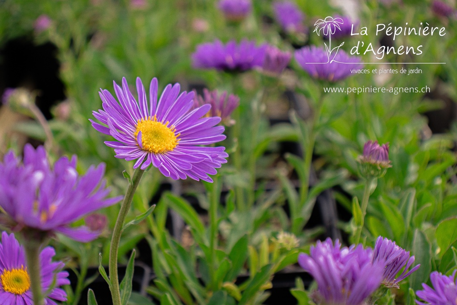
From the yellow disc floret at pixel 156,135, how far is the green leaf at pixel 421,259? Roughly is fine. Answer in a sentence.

The yellow disc floret at pixel 156,135 and the green leaf at pixel 421,259 sit about 11 centimetres from each other.

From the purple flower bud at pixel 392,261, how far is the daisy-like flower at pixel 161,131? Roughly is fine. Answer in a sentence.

The purple flower bud at pixel 392,261 and the daisy-like flower at pixel 161,131 sit about 9 centimetres from each other.

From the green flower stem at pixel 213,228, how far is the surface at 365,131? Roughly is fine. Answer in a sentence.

The green flower stem at pixel 213,228 and the surface at 365,131 sit about 13 centimetres from each other.

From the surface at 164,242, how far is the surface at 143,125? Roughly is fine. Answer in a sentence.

The surface at 164,242 and the surface at 143,125 sit about 7 centimetres from each other.

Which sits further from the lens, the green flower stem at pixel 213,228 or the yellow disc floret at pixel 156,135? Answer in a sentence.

Checking the yellow disc floret at pixel 156,135 against the green flower stem at pixel 213,228, the farther from the camera turns out to be the green flower stem.

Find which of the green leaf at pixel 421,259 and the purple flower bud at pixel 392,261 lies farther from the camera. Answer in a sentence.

Depth comparison of the green leaf at pixel 421,259 and the purple flower bud at pixel 392,261: the farther is the green leaf.

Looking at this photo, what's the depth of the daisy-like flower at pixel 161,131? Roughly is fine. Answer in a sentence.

The range from the camera to the daisy-like flower at pixel 161,131 is 22 centimetres.

